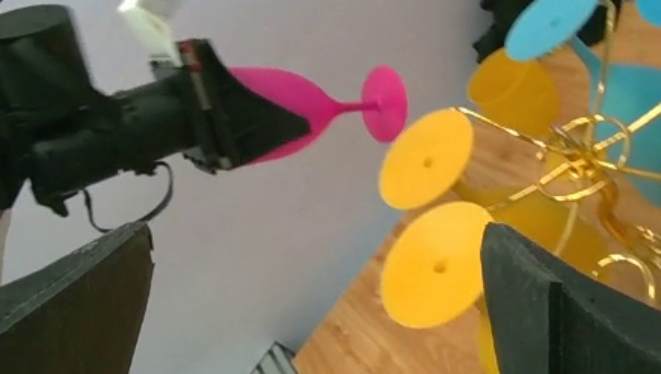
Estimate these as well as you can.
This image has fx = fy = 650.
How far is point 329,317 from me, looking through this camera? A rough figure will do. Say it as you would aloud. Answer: Ninety-seven centimetres.
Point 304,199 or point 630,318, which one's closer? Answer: Point 630,318.
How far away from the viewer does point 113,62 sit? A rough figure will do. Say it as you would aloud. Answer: Eighty-two centimetres.
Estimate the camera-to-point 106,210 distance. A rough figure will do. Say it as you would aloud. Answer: Eighty-seven centimetres.
